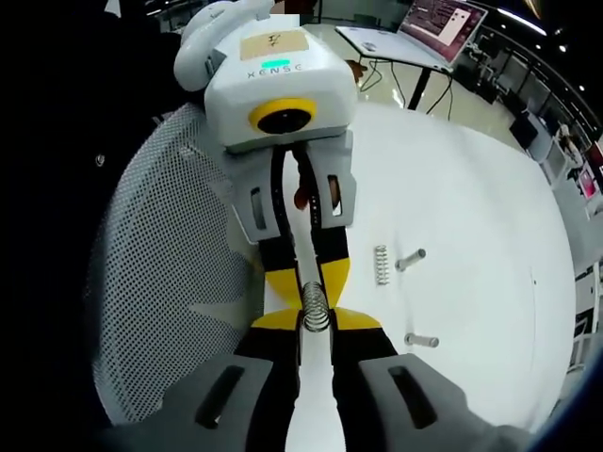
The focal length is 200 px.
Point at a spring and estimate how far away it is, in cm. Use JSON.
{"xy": [315, 303], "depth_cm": 12.3}
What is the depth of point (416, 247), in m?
0.259
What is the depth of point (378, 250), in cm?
25.2
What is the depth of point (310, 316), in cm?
11.4
